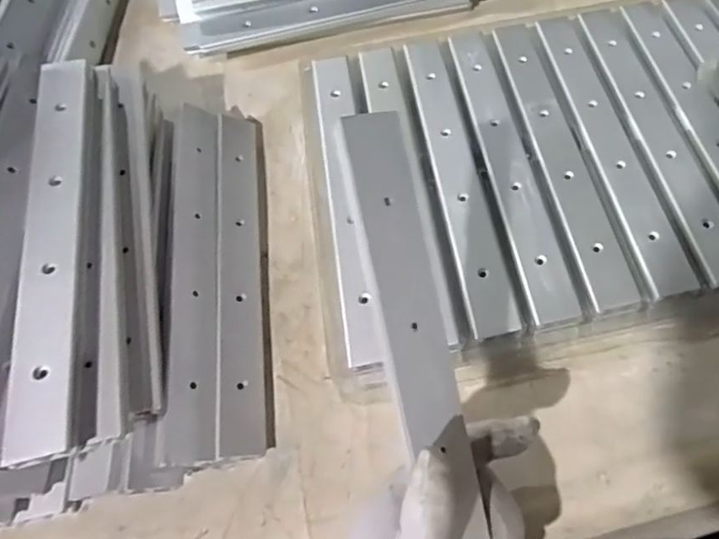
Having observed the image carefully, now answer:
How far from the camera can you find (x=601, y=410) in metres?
0.351

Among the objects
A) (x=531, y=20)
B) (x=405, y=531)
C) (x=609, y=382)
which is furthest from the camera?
(x=531, y=20)

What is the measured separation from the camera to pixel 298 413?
39.1 cm

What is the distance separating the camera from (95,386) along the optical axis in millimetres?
339

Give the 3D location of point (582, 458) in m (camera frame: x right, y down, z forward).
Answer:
(0.134, 0.111, 0.343)

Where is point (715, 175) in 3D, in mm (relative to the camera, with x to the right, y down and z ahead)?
(249, -65, 365)

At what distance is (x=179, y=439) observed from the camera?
35.6cm

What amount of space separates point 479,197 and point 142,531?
283mm

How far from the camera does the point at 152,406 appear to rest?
353 mm

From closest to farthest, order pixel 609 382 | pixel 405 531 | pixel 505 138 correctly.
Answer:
pixel 405 531, pixel 609 382, pixel 505 138

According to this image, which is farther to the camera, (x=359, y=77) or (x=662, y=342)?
(x=359, y=77)

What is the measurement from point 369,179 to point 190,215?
193 millimetres

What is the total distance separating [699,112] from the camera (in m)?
0.387

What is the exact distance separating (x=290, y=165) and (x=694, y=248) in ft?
1.028

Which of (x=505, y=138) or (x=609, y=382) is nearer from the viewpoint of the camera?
(x=609, y=382)

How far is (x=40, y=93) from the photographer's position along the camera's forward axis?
406 mm

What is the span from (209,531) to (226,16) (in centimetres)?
39.4

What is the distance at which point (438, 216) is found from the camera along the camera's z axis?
0.394 m

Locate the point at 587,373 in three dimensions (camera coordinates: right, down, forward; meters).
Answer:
(0.148, 0.067, 0.365)

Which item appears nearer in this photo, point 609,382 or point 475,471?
point 475,471

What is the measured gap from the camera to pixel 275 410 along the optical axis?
1.297 ft

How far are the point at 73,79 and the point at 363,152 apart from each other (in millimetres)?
251

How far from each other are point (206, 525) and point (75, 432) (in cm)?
9.7
